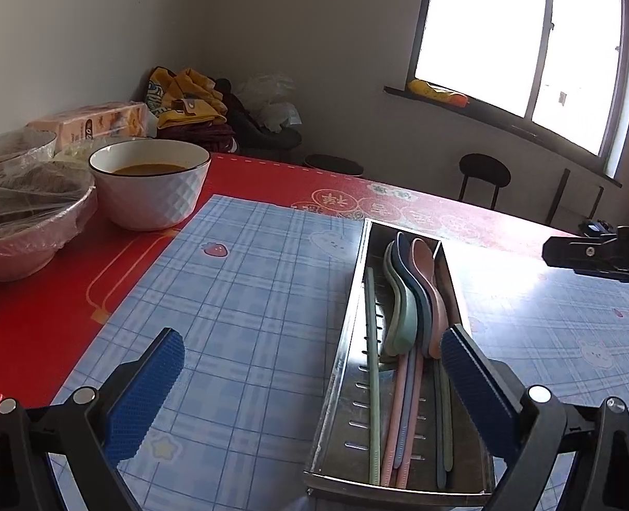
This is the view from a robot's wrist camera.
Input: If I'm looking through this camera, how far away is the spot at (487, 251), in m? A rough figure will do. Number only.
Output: 0.44
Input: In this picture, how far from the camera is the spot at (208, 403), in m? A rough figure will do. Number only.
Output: 0.17
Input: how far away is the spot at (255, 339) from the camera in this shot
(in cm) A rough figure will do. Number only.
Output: 23
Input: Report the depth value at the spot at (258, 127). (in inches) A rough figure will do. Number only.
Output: 39
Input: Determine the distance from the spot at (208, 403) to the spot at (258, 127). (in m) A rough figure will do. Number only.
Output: 0.96
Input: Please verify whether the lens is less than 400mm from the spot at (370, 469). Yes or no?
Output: Yes
